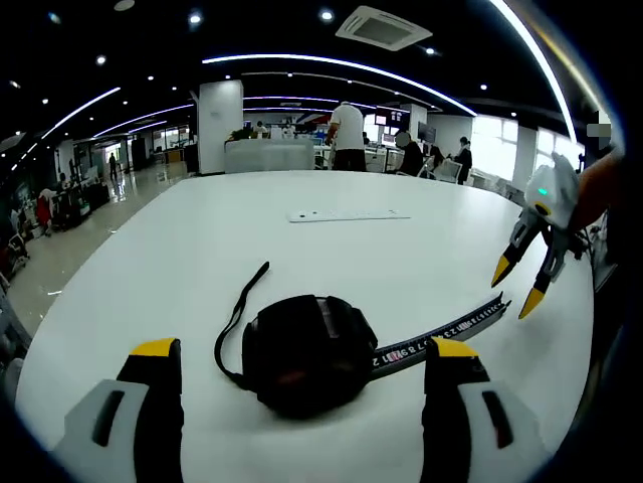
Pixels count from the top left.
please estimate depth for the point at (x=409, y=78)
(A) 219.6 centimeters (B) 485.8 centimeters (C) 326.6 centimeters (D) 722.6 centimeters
C
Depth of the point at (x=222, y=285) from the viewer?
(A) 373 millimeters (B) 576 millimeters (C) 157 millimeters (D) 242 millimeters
D
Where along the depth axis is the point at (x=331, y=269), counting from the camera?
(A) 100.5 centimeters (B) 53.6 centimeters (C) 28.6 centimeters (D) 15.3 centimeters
C
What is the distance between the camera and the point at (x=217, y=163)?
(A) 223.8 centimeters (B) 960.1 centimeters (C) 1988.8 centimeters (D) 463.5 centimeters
D
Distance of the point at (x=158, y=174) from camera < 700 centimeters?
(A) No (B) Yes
B
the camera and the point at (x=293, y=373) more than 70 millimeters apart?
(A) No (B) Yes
B
